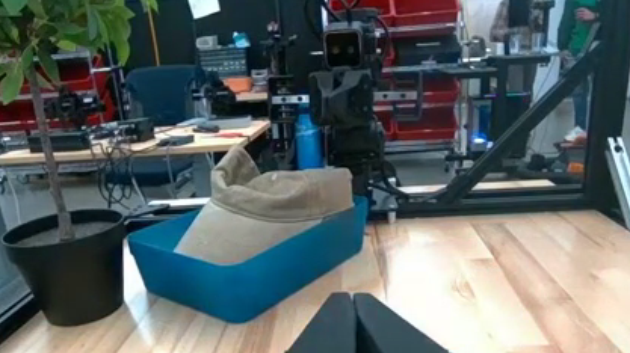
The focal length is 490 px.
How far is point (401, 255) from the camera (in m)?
0.632
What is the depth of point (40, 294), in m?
0.506
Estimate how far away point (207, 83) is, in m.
3.094
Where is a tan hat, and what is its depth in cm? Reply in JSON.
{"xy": [263, 207], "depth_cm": 54.2}
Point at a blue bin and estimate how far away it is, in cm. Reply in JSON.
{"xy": [233, 291], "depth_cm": 48.0}
